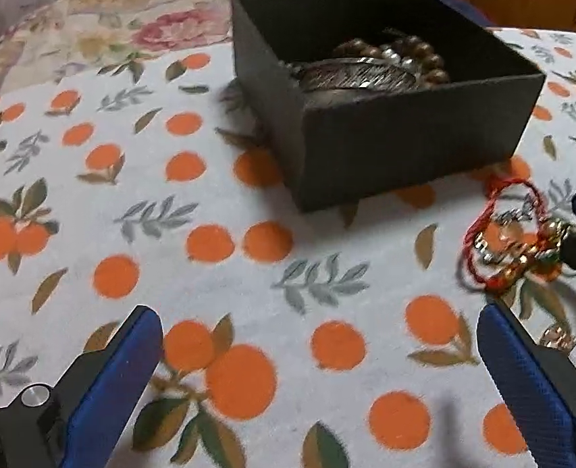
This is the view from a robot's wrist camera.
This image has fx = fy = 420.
Based on this photo, what's the distance between the spot at pixel [356, 325] and the black open box located at [410, 140]? Measure in centimeters. Leave out the unit.
Answer:
7.9
Give me the depth of the black open box located at [410, 140]. Measure in centimeters. Leave out the unit.
Answer:
16.5
Tell me the distance between the camera and the spot at pixel [317, 460]. Measure in centimeters. Leave out the unit.
Answer:
11.8
Need to know the nearer one: the spot at pixel [356, 325] or the spot at pixel [558, 418].
Answer:
spot at pixel [558, 418]
